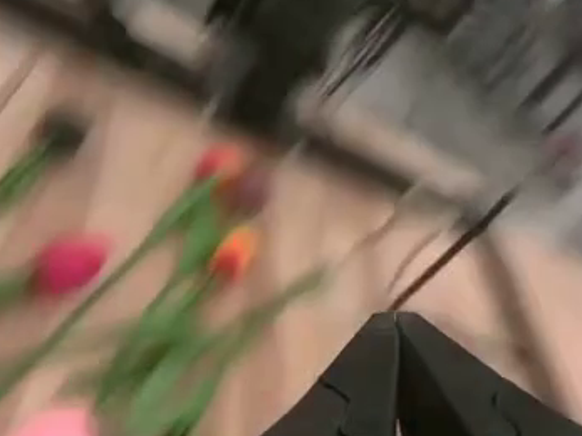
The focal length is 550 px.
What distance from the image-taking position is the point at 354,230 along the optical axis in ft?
2.012

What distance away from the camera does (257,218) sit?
539mm

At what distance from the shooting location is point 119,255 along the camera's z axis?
422 mm

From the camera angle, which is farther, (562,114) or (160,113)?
(562,114)

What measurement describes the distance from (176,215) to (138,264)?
0.216ft

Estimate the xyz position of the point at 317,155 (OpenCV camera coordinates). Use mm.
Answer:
(34, -77, 673)

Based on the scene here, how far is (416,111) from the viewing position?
370.6 cm

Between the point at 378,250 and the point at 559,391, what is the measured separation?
295 mm

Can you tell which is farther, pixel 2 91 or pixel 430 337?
pixel 2 91

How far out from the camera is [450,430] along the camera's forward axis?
0.067m

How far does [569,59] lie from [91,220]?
13.124ft

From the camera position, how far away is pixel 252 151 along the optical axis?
617mm

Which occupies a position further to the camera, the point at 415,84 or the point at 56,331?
the point at 415,84

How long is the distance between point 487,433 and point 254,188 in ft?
1.548

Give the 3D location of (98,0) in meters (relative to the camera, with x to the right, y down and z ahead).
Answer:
(-0.194, -0.220, 0.580)

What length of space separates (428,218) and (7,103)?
499mm

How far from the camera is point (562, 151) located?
389.9cm

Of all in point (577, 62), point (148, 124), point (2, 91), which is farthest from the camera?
point (577, 62)

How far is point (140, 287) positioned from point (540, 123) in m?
4.043

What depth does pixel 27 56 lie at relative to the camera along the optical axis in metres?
0.538

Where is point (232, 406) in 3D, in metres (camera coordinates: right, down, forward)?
(-0.040, 0.131, 0.377)

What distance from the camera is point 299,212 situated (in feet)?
1.906

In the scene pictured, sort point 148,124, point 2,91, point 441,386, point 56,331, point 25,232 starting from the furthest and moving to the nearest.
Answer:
point 148,124
point 2,91
point 25,232
point 56,331
point 441,386
